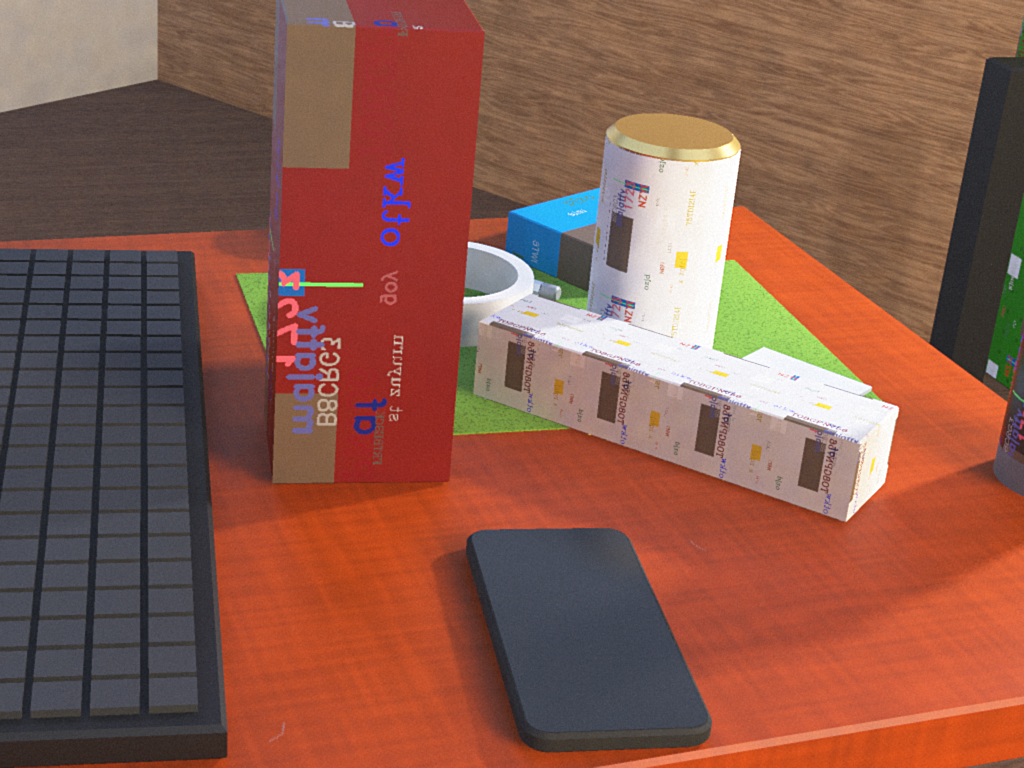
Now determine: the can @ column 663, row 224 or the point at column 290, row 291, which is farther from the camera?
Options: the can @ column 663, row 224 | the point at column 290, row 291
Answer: the can @ column 663, row 224
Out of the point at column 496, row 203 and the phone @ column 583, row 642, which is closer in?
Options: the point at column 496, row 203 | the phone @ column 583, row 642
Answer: the phone @ column 583, row 642
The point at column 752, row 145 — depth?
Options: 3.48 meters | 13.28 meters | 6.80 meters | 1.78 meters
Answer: 3.48 meters
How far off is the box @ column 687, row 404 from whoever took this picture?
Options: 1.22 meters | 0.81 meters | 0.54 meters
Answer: 0.81 meters
